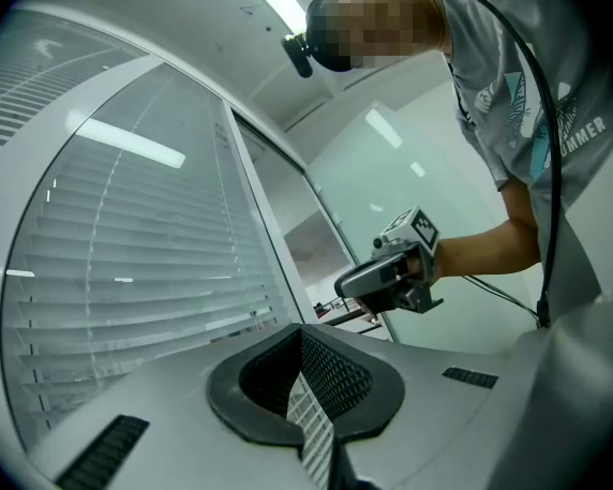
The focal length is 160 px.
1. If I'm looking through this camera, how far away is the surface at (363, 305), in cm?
The camera sees the surface at (363, 305) at a depth of 23.5 centimeters.
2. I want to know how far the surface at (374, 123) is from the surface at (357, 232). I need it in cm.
A string stretched from the surface at (374, 123) to the surface at (357, 232) would measure 88.6 centimeters.
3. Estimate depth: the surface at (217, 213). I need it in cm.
Seen from the camera, the surface at (217, 213) lies at a depth of 28.5 centimeters.
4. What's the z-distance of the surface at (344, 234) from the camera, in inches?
The camera sees the surface at (344, 234) at a depth of 50.2 inches.
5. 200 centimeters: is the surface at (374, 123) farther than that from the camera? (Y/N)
N
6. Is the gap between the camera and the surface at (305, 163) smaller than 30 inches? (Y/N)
N
